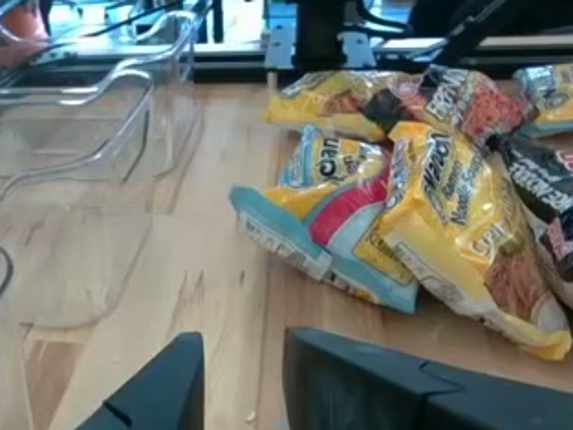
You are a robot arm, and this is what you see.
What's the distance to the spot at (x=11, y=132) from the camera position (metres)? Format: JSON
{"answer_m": 0.536}
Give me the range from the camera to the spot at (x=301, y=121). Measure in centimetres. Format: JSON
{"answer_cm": 57.3}
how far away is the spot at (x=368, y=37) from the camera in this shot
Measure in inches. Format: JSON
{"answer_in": 29.3}
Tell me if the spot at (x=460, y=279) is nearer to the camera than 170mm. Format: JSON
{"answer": false}
